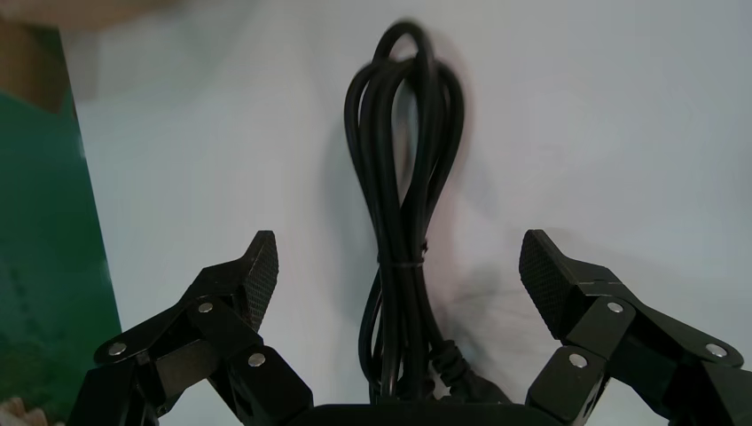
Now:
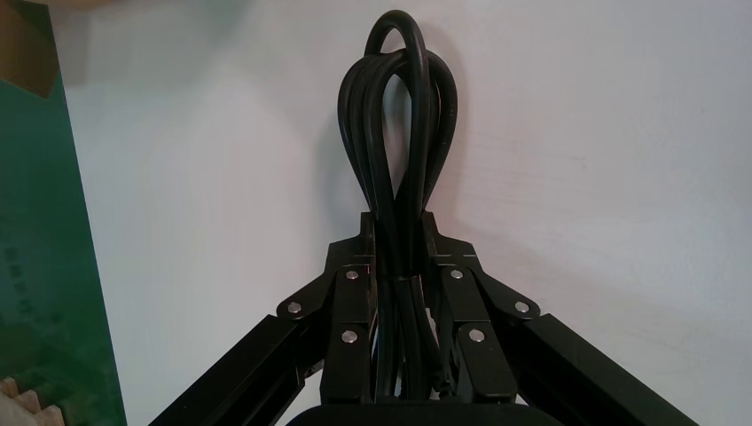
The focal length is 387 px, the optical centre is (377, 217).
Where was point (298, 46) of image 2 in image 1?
[303, 58]
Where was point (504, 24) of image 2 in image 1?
[495, 33]
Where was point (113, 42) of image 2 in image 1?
[123, 58]
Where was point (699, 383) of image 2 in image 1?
hidden
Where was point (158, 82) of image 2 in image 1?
[167, 96]
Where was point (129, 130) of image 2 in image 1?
[140, 142]
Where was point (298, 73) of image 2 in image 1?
[303, 83]
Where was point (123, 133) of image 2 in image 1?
[134, 145]
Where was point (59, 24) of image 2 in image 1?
[70, 43]
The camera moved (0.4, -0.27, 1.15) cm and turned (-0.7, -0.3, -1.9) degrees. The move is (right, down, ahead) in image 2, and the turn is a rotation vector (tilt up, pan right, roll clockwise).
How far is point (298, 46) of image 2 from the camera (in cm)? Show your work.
In image 1: (303, 58)
Lens distortion: small
Corrected for the turn = (303, 58) rotated by (0.7, 0.3, 1.9) degrees = (310, 50)
Parallax in x = 310 − 298 = 12 px
Pixels from centre = 310 − 377 = -67 px
Depth = (focal length × move right − pixels from centre × move ahead) ÷ parallax = (387 × 0.4 − (-67) × 1.15) ÷ 12 = (154.8 − (-77.05)) ÷ 12 = 231.85 ÷ 12 = 19.3 cm
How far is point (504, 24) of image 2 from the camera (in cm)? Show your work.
In image 1: (495, 33)
Lens distortion: small
Corrected for the turn = (495, 33) rotated by (0.7, 0.3, 1.9) degrees = (504, 31)
Parallax in y = 31 − 24 = 7 px, too small to triangulate
Depth ≈ 14.9 cm
